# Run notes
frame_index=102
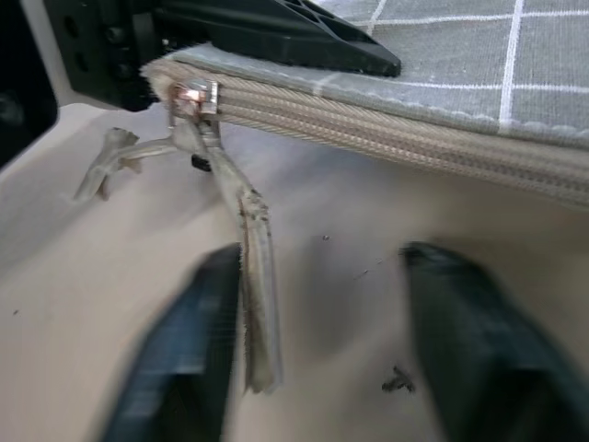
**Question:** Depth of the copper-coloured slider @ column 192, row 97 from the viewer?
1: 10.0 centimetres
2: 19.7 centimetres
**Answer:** 1

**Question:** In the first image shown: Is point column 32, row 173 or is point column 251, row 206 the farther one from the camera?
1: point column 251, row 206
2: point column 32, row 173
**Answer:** 2

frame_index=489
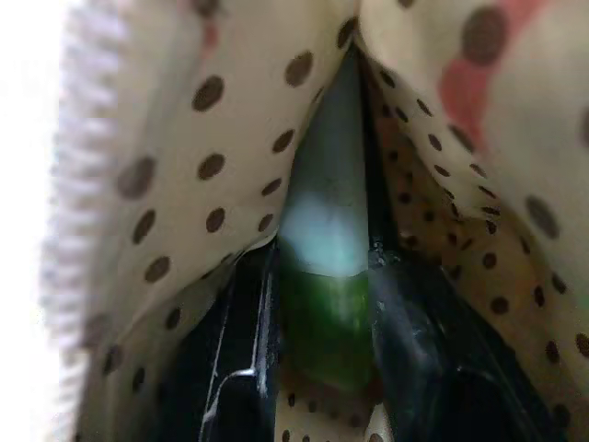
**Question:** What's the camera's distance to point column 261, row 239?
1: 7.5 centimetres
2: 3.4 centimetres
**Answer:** 1

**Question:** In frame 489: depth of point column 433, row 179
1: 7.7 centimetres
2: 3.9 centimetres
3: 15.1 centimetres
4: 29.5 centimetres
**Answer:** 1

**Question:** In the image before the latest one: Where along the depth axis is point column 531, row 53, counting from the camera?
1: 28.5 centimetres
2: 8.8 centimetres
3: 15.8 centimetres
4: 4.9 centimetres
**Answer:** 2

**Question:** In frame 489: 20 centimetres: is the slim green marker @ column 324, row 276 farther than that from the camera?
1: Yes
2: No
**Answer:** 2

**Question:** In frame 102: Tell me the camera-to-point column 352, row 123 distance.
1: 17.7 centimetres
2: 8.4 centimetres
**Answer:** 2

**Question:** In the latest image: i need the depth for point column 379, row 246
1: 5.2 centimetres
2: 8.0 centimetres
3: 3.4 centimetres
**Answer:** 2

